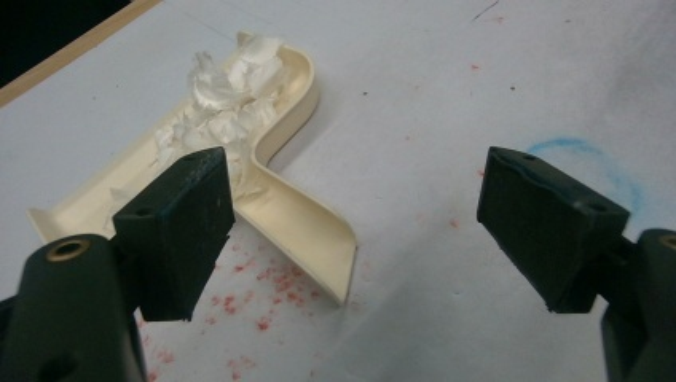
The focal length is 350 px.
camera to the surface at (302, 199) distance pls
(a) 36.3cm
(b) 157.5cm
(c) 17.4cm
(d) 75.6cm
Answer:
(c) 17.4cm
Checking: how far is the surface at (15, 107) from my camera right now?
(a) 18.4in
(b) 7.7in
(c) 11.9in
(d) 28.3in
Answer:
(c) 11.9in
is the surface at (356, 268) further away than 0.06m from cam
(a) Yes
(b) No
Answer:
(a) Yes
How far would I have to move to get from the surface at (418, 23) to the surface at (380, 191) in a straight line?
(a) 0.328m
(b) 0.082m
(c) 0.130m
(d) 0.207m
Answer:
(c) 0.130m
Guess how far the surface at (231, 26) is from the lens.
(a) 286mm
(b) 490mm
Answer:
(a) 286mm
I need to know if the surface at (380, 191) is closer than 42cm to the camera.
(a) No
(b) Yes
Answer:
(b) Yes
